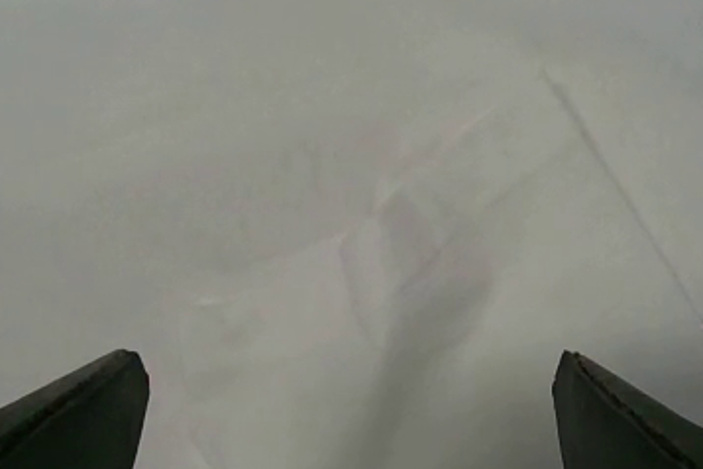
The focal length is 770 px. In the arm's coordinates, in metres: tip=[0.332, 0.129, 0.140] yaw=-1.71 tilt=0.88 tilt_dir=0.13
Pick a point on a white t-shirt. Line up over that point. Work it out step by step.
White t-shirt: at (344, 101)
Where the gripper would land: (474, 318)
Offset right in the image ≈ -0.048 m
Offset up in the image ≈ 0.078 m
Image right, in the arm's axes = (cos(yaw), sin(yaw)) = (cos(-1.71), sin(-1.71)) = (-0.139, -0.990)
Image up, in the arm's axes = (-sin(yaw), cos(yaw)) = (0.990, -0.139)
Move = offset right * image right + offset up * image up = -0.048 * (-0.139, -0.990) + 0.078 * (0.990, -0.139) = (0.084, 0.037) m
New position = tip + move = (0.332, 0.129) + (0.084, 0.037) = (0.416, 0.166) m
Distance to move = sqrt(0.084^2 + 0.037^2) = 0.092 m
Lined up before the move (within 0.02 m)? 0.092 >= 0.02, so no
